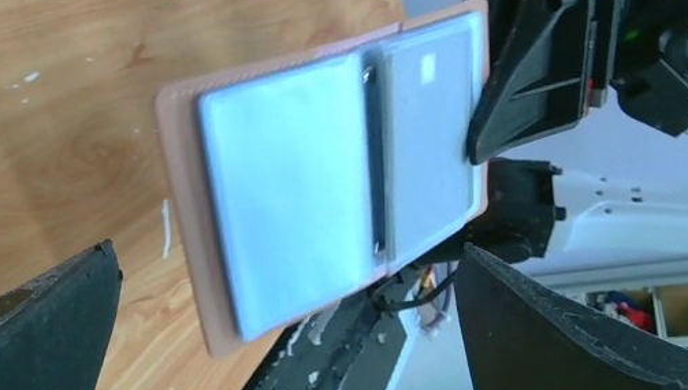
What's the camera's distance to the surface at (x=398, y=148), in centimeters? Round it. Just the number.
23
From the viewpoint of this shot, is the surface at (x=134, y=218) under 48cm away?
Yes
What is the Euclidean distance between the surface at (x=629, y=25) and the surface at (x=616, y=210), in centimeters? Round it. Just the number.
19
